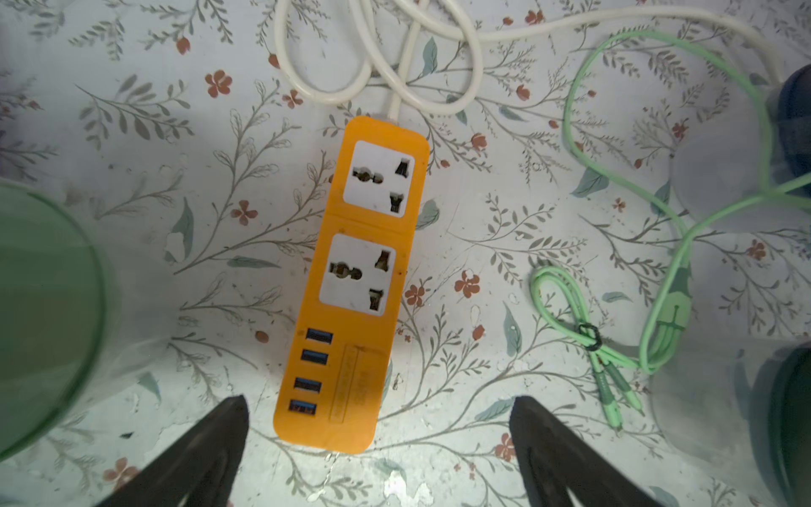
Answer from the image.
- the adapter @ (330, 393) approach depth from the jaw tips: 2.7 cm
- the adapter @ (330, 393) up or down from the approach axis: down
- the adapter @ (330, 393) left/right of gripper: left
